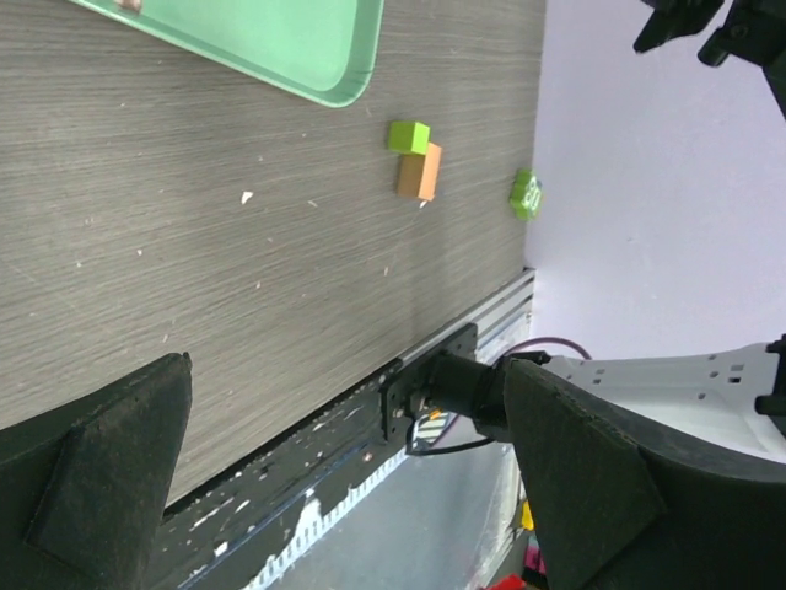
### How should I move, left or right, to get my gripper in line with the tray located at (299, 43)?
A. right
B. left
B

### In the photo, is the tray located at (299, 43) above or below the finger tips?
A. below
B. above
B

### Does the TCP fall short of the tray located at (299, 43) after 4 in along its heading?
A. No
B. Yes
B

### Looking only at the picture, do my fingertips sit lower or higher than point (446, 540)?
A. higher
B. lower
A

